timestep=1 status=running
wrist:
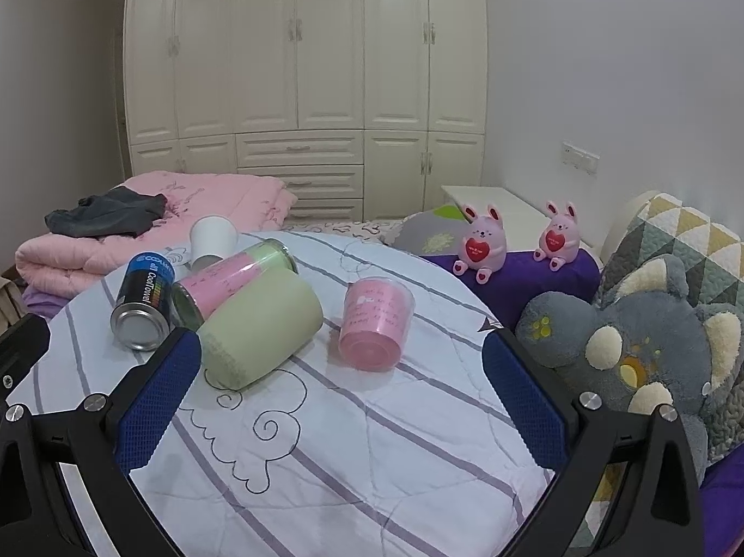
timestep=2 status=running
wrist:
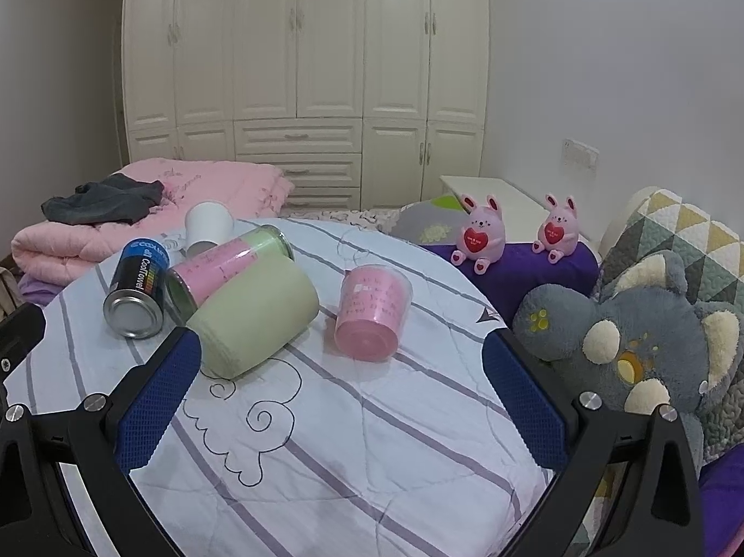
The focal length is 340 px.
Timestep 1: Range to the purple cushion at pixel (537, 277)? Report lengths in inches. The depth is 27.3 inches.
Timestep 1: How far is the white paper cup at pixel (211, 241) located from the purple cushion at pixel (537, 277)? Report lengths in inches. The distance is about 27.4 inches.
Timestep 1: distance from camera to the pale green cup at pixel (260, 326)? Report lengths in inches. The pale green cup at pixel (260, 326) sits about 10.2 inches away.
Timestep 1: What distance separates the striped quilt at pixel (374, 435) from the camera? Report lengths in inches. Approximately 8.6 inches.
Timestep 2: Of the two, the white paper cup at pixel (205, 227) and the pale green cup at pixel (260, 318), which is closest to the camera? Should be the pale green cup.
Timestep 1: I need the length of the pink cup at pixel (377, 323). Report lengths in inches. It's about 3.4 inches long.
